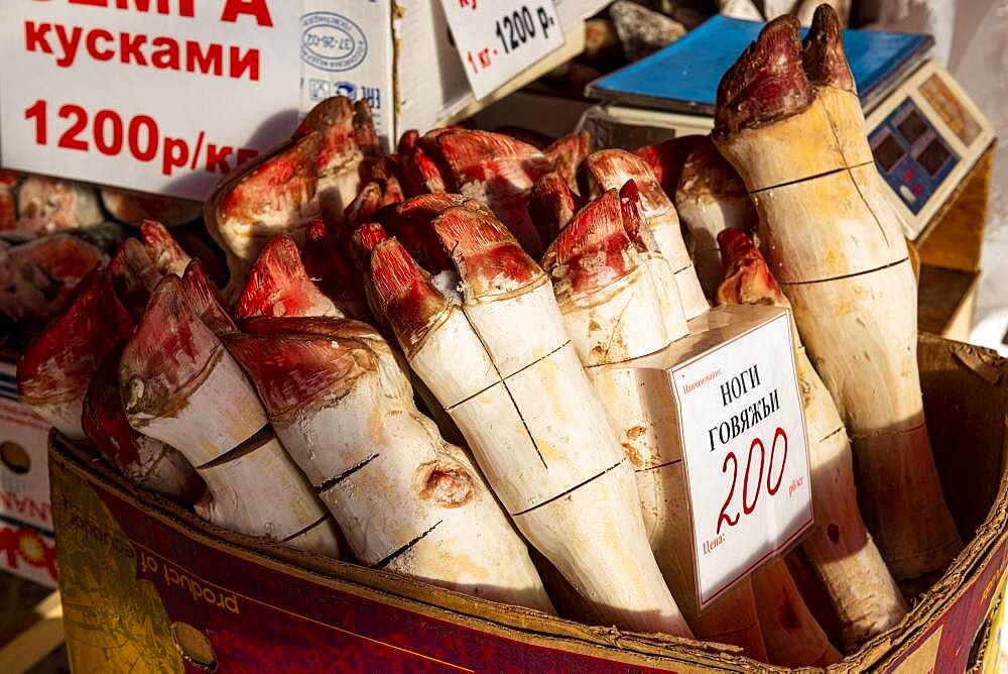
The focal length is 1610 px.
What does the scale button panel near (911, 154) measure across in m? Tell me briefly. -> I'd estimate 0.08 m.
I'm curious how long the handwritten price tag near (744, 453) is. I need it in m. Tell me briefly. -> Roughly 0.13 m.
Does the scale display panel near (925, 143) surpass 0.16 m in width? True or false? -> False
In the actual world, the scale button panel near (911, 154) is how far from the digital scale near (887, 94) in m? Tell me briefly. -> approx 0.06 m
